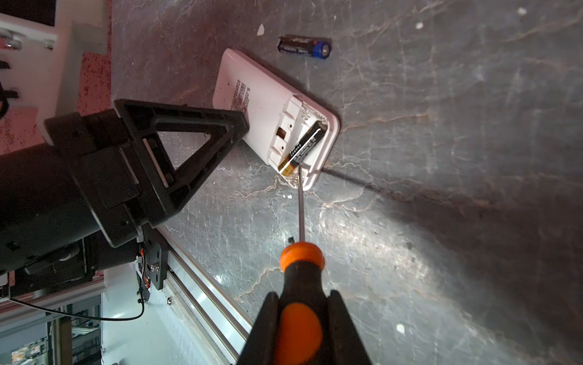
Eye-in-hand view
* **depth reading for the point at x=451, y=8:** 105 mm
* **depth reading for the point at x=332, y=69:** 150 mm
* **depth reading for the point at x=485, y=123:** 101 mm
